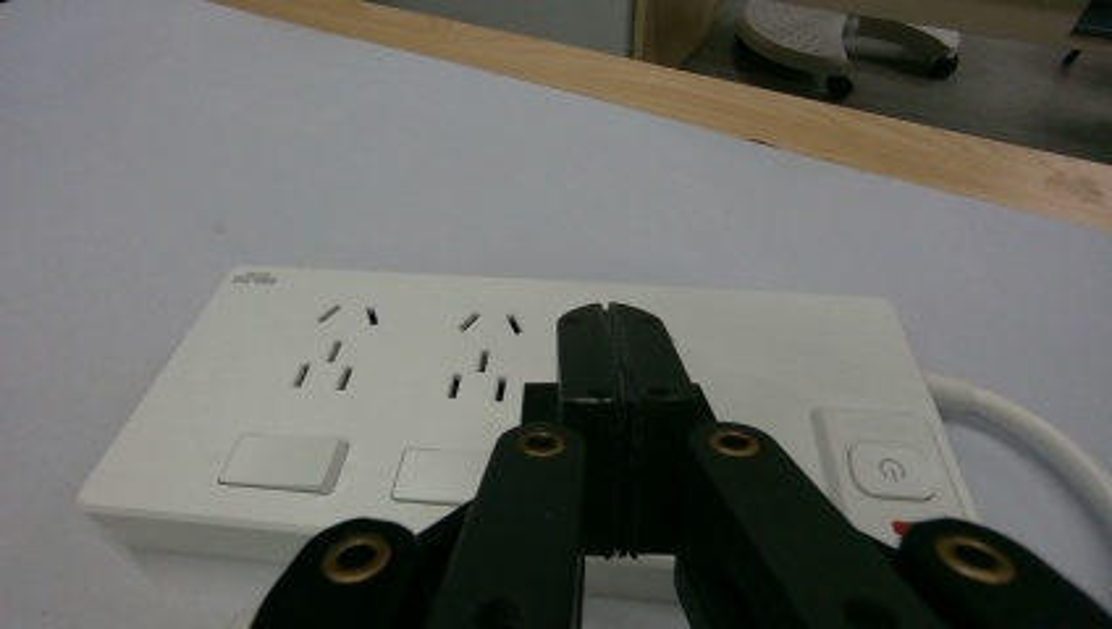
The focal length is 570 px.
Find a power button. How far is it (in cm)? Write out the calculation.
Position in the image: (890, 465)
Edges: (853, 471), (929, 471)
Span in the image = 929 − 853 = 76 px
Real span ≈ 1.8 cm
Distance = focal length × real span / span in the image = 570 × 1.8 / 76 = 13.5 cm
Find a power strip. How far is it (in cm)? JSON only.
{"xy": [326, 412], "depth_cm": 15.1}
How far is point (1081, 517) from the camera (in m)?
0.150
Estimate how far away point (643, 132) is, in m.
0.284
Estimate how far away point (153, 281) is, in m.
0.221
